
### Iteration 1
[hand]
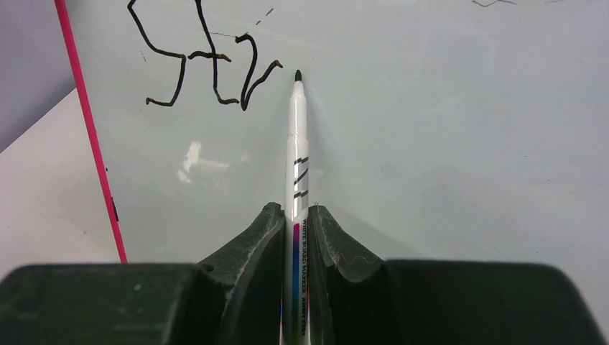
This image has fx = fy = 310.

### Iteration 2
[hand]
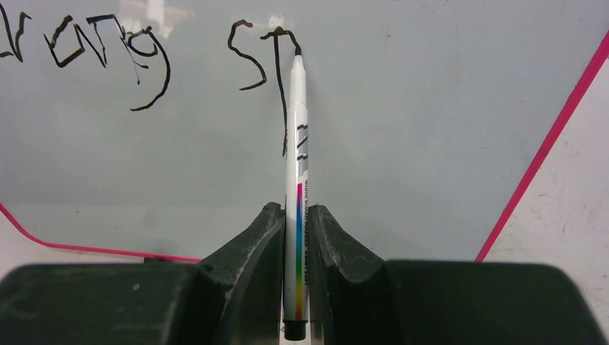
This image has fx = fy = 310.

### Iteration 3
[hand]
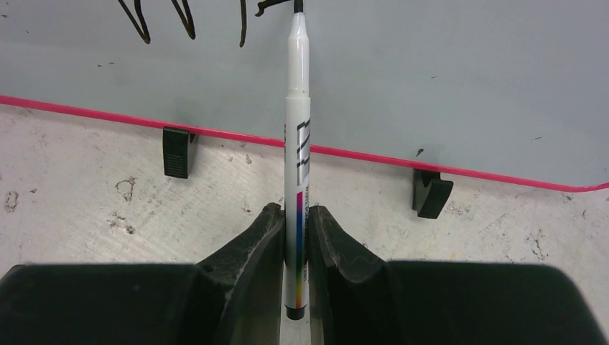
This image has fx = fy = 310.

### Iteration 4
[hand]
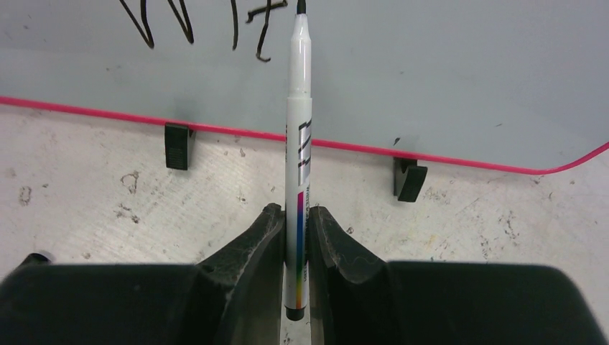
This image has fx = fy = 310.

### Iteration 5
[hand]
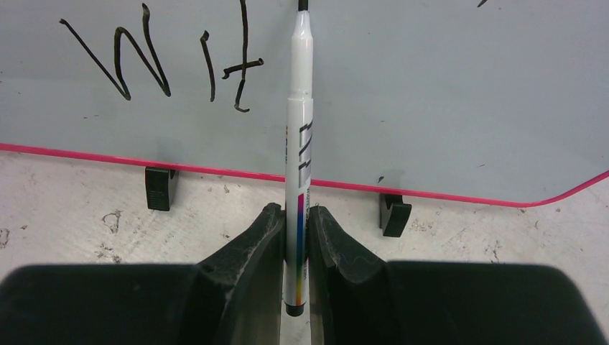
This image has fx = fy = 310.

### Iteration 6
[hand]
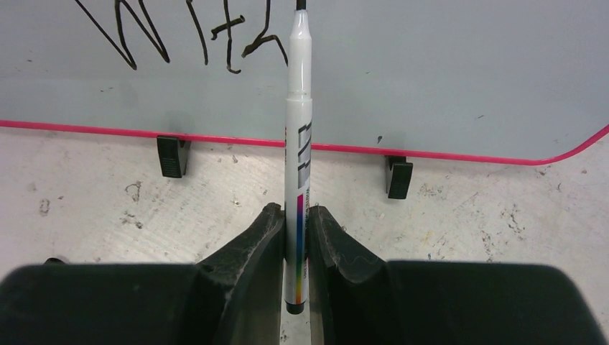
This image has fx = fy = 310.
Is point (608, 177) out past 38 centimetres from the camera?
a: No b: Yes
a
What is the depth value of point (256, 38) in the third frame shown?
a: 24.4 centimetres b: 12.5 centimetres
b
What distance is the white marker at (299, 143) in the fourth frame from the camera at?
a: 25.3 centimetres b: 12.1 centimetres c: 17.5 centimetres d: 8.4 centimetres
b
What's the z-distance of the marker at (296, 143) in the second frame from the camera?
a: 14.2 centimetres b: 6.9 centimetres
a
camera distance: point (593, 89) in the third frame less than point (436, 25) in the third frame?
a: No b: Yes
a
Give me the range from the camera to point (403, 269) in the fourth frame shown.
3.2 centimetres
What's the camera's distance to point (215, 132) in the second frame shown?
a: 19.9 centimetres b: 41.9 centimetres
a
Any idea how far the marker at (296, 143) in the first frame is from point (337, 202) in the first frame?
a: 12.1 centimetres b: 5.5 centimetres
b
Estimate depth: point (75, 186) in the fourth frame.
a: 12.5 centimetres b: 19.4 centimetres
b
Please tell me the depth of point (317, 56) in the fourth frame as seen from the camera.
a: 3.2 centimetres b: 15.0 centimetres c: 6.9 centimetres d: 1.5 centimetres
b
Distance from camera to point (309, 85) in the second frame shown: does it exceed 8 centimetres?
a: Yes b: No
a
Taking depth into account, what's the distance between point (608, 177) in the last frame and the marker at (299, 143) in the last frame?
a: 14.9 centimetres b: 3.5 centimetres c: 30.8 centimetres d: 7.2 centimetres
c
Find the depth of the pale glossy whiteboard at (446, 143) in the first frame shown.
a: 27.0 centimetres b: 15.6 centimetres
b
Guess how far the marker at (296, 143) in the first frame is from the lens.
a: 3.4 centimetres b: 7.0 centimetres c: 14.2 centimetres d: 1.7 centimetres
c
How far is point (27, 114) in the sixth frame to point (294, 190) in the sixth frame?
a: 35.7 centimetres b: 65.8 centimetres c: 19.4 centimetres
c
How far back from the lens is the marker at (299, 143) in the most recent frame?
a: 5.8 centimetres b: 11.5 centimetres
b
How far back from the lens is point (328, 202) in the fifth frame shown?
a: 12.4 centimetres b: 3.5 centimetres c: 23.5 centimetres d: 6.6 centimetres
c
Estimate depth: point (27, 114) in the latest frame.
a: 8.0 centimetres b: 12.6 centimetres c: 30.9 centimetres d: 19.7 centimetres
d
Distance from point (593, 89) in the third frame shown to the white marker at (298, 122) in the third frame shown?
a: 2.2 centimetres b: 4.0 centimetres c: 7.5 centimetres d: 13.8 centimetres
d
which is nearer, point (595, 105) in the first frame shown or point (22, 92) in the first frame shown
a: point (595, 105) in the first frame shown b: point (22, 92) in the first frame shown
a
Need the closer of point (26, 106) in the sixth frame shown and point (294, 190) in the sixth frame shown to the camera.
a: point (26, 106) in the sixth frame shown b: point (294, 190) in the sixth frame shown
b
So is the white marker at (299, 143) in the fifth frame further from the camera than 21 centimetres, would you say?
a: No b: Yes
a
